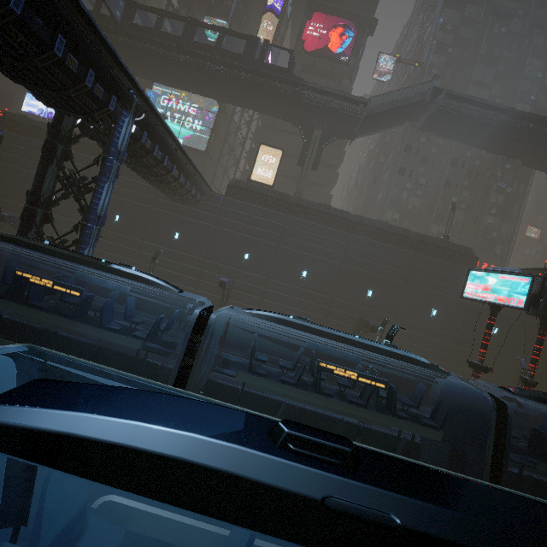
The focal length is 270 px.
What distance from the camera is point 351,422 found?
31.0 ft

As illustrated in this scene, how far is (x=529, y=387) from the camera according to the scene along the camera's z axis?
12570mm

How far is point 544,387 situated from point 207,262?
105ft

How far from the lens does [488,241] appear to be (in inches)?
1342

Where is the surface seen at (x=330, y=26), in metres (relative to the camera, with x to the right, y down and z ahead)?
(7.10, -30.79, 34.16)

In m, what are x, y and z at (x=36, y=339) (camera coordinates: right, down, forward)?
(-7.68, 2.15, 8.86)

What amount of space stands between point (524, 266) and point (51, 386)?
9320cm

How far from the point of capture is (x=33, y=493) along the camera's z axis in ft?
23.5

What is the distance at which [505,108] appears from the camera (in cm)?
2503

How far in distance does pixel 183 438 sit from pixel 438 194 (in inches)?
1611

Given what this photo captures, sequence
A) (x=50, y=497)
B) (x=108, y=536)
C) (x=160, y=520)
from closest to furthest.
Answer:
(x=50, y=497)
(x=108, y=536)
(x=160, y=520)

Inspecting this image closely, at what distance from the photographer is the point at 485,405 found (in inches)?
293

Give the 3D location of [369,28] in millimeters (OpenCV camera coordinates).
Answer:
(12634, -32175, 35938)

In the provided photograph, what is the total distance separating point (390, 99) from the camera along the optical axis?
26.1 meters

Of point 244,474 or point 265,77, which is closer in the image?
point 244,474

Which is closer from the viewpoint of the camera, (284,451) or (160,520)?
(284,451)

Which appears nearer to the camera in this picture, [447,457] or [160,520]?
[160,520]

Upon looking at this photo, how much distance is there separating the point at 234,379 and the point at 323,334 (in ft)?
25.8

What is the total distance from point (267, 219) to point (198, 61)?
16.4 meters

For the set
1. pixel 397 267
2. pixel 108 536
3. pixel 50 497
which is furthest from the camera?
pixel 397 267

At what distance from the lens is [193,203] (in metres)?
24.0

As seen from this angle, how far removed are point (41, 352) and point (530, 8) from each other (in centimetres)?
6230

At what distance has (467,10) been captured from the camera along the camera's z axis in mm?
36562
